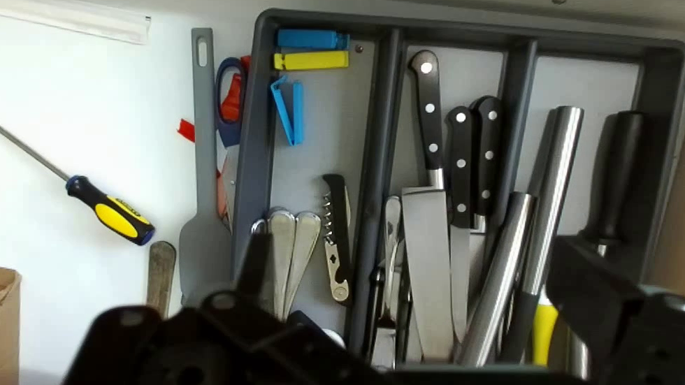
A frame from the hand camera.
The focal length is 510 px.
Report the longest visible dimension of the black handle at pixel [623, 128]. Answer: Best guess, 111mm.
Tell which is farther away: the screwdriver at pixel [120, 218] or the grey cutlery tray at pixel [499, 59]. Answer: the screwdriver
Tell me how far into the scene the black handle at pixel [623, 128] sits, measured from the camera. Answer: It's 413mm away.
